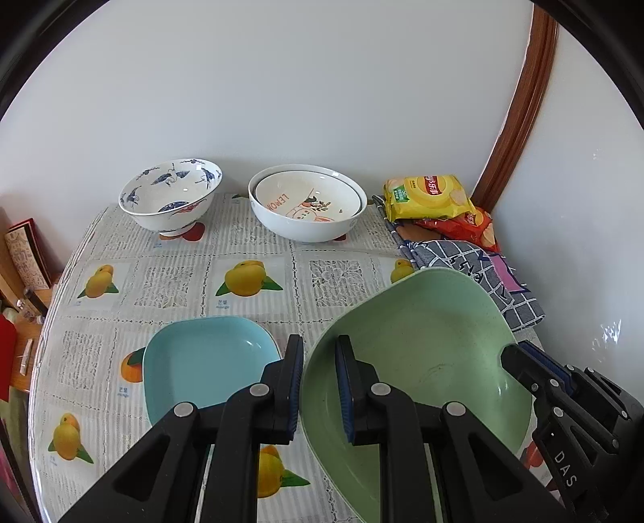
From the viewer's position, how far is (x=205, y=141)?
380 millimetres

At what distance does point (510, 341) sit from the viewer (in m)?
0.127

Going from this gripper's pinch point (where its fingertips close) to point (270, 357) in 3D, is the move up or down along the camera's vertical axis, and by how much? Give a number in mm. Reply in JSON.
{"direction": "down", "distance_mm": 46}

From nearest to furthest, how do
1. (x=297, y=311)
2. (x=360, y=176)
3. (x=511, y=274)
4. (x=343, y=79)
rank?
(x=297, y=311)
(x=343, y=79)
(x=511, y=274)
(x=360, y=176)

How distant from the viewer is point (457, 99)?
38.4 cm

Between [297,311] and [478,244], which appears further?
[478,244]

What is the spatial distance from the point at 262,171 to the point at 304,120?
5.21 inches

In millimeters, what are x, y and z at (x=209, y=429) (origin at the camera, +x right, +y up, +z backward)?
(-35, -48, -63)

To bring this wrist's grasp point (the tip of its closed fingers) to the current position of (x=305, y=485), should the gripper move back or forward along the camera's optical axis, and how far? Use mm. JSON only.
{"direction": "forward", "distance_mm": 50}

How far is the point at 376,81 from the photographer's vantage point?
35.3 cm

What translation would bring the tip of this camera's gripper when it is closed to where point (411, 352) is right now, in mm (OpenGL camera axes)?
(58, -10, -9)

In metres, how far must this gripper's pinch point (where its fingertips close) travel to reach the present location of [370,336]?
0.030

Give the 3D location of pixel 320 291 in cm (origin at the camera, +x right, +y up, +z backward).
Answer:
(0.3, -1.6, -34.0)

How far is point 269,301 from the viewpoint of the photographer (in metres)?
0.316

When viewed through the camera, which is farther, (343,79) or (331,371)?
(343,79)

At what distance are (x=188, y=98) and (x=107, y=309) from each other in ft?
1.232

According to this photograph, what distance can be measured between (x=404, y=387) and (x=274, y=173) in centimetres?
42.2

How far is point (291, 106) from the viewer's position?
0.372 m

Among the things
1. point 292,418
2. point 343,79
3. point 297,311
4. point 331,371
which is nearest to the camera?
point 292,418

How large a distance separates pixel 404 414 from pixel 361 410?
14 mm

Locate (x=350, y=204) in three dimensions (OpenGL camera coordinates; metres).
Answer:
(0.057, 0.134, -0.424)

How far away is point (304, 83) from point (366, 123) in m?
0.152

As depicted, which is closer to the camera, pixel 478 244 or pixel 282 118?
pixel 282 118

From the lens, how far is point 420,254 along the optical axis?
37.1cm

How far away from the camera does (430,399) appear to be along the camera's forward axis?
130 millimetres

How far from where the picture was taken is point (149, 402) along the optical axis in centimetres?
16.9

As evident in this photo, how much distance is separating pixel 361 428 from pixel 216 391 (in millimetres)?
208
